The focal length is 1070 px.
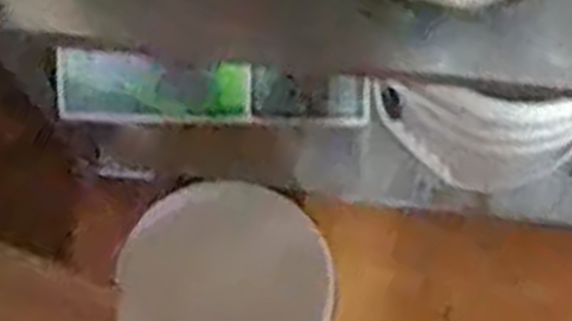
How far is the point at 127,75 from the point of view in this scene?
1.14m

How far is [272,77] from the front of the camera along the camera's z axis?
3.651 feet

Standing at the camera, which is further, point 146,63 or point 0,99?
point 0,99

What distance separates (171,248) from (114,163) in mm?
199

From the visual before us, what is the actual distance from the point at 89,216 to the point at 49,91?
0.983 ft

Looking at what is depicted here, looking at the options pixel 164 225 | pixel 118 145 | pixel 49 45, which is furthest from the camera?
pixel 118 145

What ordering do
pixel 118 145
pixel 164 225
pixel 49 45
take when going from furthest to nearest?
pixel 118 145 > pixel 164 225 > pixel 49 45

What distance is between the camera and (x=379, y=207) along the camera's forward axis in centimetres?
137.5

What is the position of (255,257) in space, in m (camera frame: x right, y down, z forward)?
(-0.036, 0.114, 1.258)

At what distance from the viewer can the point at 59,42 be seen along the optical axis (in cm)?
110.4

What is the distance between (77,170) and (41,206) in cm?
6.4

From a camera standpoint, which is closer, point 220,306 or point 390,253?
point 220,306

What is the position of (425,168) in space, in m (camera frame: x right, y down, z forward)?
(0.170, 0.010, 1.299)

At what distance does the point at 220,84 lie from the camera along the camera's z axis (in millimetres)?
1139

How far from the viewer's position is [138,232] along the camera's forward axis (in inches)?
47.84

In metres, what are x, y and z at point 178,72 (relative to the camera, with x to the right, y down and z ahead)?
(-0.113, -0.092, 1.144)

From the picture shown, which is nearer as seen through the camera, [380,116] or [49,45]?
[49,45]

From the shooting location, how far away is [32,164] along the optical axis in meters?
1.35

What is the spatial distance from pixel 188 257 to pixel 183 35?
26.3 centimetres

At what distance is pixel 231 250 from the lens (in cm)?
124.9

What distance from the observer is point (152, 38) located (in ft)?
3.77

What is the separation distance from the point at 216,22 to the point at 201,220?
24.0 centimetres

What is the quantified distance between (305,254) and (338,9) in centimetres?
34.6
